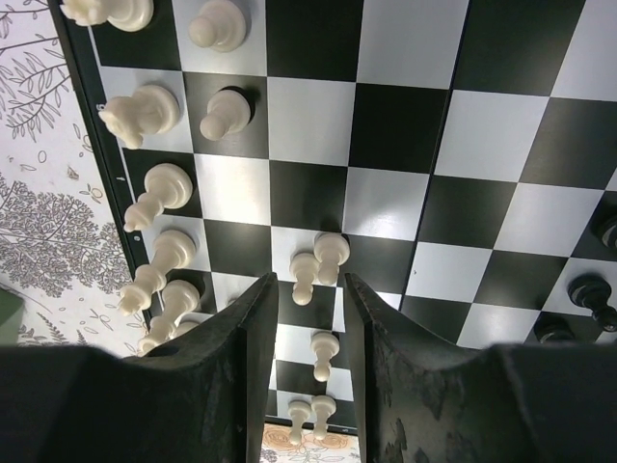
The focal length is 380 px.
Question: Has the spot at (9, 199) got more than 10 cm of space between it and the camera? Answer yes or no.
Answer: Yes

